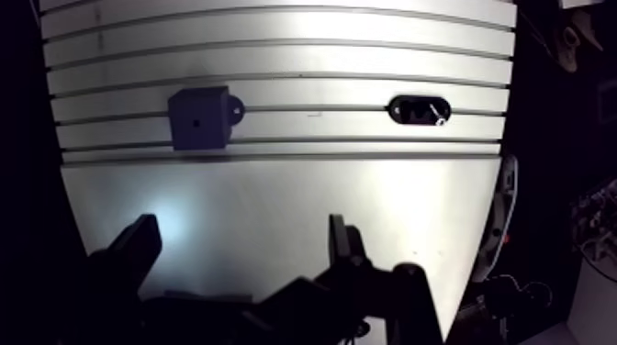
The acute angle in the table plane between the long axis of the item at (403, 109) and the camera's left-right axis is 4°.
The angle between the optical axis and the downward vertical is 22°.
